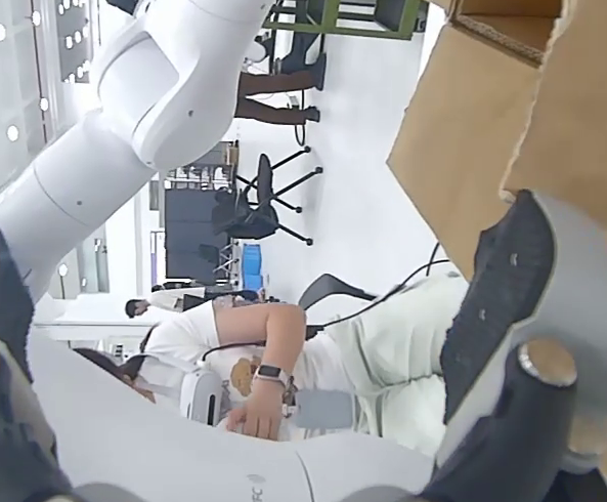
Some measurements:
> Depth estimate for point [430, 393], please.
Close to 89 cm.
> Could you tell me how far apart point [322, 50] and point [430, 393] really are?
About 284 cm.
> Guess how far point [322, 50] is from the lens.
Estimated at 323 cm.
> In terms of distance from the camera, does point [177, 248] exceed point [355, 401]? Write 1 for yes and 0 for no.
1
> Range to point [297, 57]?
Looks like 322 cm.
